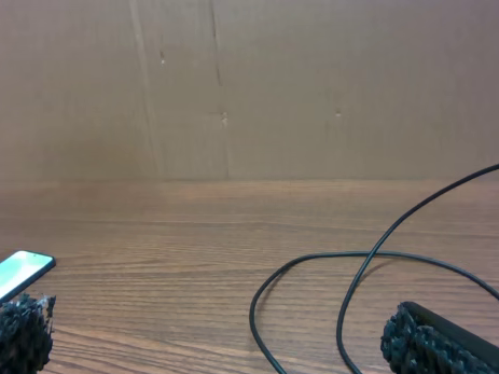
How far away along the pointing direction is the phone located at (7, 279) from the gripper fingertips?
273 mm.
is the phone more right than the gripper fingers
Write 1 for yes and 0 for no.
0
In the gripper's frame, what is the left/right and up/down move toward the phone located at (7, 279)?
Left: 273 mm, then down: 206 mm.
